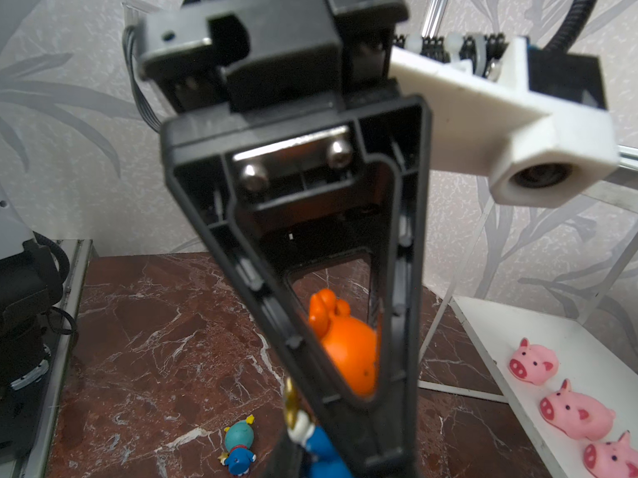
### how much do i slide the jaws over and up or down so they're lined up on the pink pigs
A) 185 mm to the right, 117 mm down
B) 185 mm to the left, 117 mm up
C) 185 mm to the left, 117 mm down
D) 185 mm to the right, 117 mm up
A

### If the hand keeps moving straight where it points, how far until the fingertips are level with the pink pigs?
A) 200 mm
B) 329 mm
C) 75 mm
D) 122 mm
C

